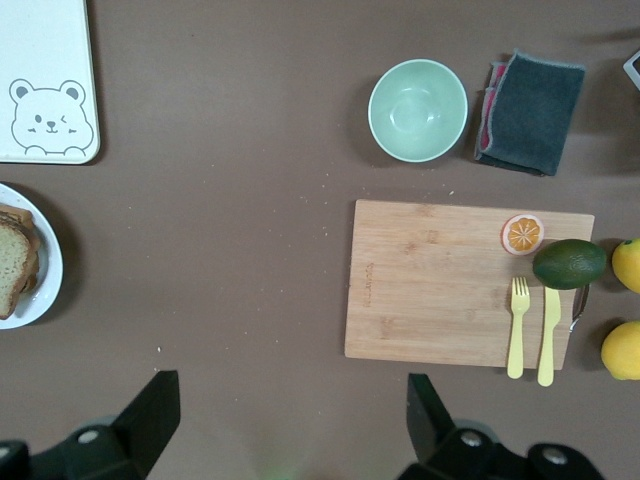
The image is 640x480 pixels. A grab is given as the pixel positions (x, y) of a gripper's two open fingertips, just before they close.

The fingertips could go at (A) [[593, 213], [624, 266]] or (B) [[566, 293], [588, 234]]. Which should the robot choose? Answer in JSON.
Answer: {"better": "B", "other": "misses"}

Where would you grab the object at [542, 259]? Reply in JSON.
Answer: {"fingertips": [[562, 293], [571, 232]]}

